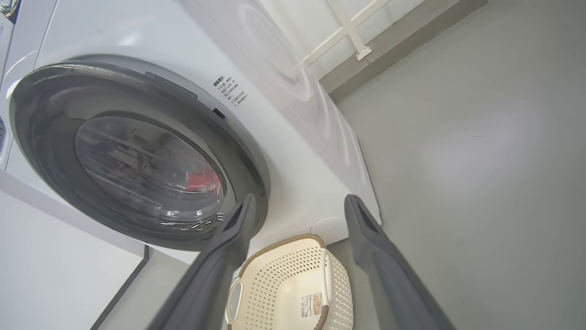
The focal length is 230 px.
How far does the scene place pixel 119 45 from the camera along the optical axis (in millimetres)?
308

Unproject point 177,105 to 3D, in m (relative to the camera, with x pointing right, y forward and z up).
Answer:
(-0.166, 0.316, 0.084)

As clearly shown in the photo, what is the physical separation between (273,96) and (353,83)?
2.705 feet

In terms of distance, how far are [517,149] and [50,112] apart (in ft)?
2.914

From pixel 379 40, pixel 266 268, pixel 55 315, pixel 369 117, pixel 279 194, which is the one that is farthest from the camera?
pixel 55 315

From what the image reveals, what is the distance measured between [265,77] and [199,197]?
0.397m

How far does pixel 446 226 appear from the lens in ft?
1.557

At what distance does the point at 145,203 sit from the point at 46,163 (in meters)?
0.212

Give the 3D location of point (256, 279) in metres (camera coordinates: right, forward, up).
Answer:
(-0.105, 0.638, -0.332)

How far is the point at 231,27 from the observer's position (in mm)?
372

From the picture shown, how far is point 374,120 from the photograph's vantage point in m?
0.866

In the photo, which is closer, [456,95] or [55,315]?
[456,95]

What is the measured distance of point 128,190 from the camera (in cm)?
55.0

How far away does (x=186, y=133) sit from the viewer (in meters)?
0.363

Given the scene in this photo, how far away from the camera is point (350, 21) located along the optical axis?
1.030 metres

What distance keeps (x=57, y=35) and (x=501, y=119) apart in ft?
2.905

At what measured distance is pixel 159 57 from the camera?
0.320 metres

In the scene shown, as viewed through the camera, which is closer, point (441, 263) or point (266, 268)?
point (441, 263)

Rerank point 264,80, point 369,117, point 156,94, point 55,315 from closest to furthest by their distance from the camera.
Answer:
point 156,94
point 264,80
point 369,117
point 55,315

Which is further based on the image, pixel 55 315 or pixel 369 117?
pixel 55 315

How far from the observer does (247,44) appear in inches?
15.48

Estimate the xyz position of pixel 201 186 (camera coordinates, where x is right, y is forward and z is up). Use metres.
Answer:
(-0.251, 0.611, -0.062)

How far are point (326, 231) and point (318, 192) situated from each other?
0.156 metres
